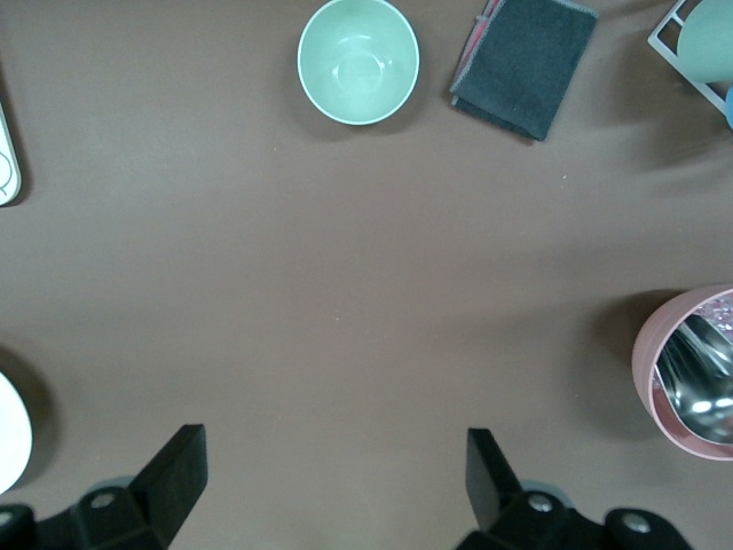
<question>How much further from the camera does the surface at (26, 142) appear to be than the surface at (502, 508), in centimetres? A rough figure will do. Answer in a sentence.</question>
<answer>The surface at (26, 142) is more remote from the camera than the surface at (502, 508) by 39cm.</answer>
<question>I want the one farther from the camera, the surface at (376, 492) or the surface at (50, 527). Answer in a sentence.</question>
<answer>For the surface at (376, 492) versus the surface at (50, 527), the deeper object is the surface at (376, 492).</answer>
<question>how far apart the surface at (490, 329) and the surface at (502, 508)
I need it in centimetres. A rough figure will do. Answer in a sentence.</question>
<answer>The surface at (502, 508) lies at a distance from the surface at (490, 329) of about 45cm.</answer>
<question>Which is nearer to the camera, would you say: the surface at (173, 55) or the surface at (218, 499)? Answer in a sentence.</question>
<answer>Between the surface at (173, 55) and the surface at (218, 499), the one closer to the camera is the surface at (173, 55).</answer>
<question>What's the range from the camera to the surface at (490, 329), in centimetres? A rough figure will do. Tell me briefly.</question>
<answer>The surface at (490, 329) lies at roughly 54cm from the camera.</answer>
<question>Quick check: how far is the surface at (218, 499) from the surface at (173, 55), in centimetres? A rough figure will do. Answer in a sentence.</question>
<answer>The surface at (218, 499) and the surface at (173, 55) sit about 55cm from each other.</answer>
